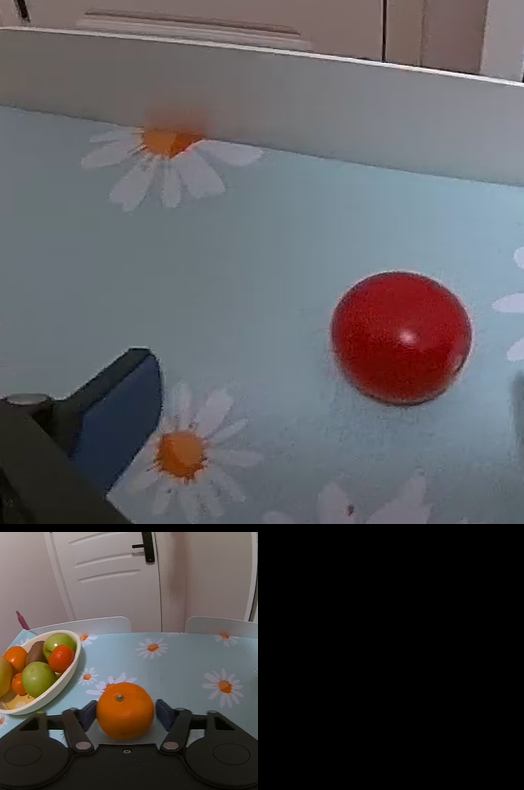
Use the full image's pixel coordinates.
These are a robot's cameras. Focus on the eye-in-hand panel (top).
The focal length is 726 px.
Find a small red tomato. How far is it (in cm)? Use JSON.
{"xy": [400, 336], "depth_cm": 16.2}
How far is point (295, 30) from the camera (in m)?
1.265
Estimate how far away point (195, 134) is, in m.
0.239
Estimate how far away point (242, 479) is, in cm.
15.9
